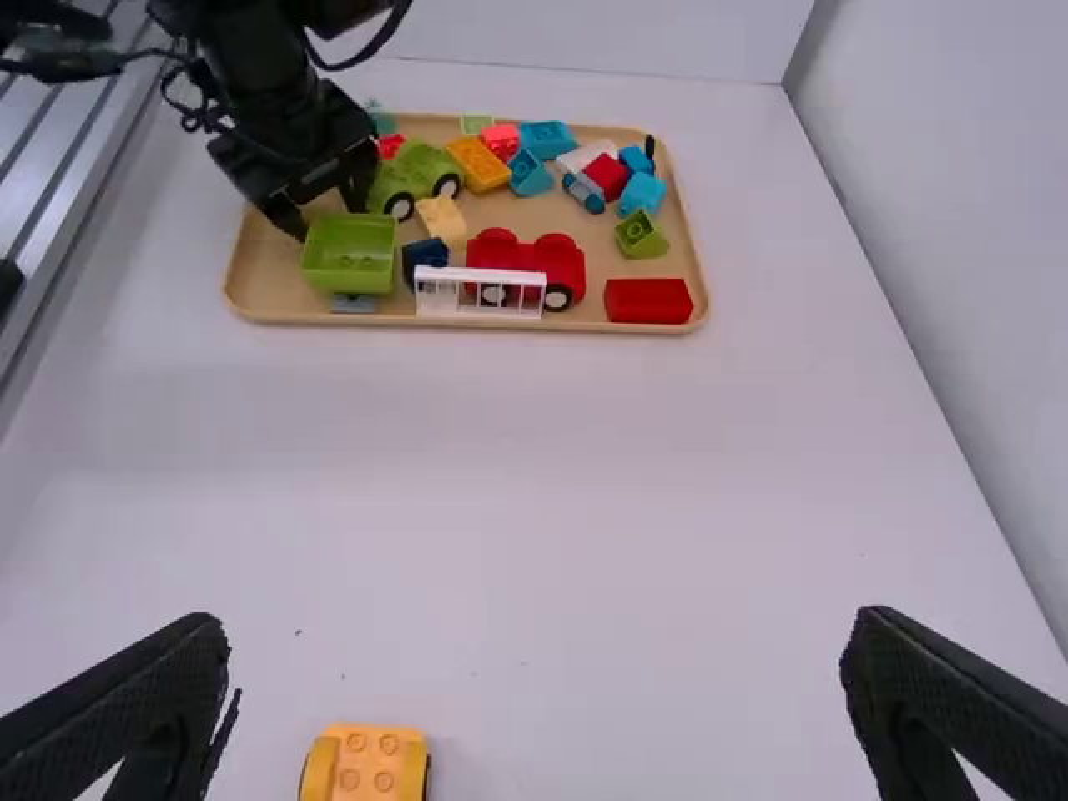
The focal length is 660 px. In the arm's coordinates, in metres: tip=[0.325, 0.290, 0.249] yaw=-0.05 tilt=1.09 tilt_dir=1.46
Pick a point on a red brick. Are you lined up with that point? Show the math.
Red brick: pixel (646, 299)
Going straight down, the gripper lands: below the picture
Gap right in the picture ≈ 0.115 m
Gap up in the picture ≈ 0.344 m
Picture right, in the arm's axes = (cos(yaw), sin(yaw)) = (cos(-0.05), sin(-0.05)) = (0.999, -0.050)
Picture up, in the arm's axes = (-sin(yaw), cos(yaw)) = (0.050, 0.999)
Move = gap right × picture right + gap up × picture up = 0.115 × (0.999, -0.050) + 0.344 × (0.050, 0.999) = (0.132, 0.338) m
Target = tip + move = (0.325, 0.290) + (0.132, 0.338) = (0.457, 0.628) m
Distance to move = √(0.132² + 0.338²) = 0.363 m
Lined up (within 0.02 m)? 0.363 ≥ 0.02, so no
